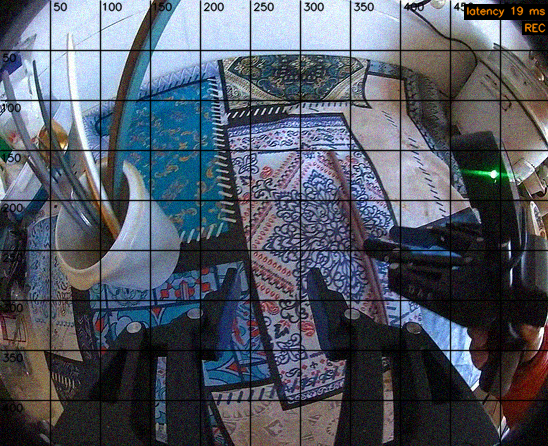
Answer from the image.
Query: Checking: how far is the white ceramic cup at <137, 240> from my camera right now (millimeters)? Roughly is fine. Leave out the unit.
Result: 107
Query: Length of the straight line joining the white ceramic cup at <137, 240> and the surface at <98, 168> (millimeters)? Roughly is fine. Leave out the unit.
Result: 72
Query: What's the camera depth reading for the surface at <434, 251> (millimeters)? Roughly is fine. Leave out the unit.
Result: 186
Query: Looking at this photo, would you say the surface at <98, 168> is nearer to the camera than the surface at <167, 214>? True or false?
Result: true
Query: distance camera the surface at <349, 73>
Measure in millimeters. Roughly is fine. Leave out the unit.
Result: 270
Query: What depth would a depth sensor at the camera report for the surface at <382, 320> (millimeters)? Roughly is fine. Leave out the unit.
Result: 172
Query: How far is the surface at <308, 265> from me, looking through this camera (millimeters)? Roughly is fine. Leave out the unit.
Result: 192
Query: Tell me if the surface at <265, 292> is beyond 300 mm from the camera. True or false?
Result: false
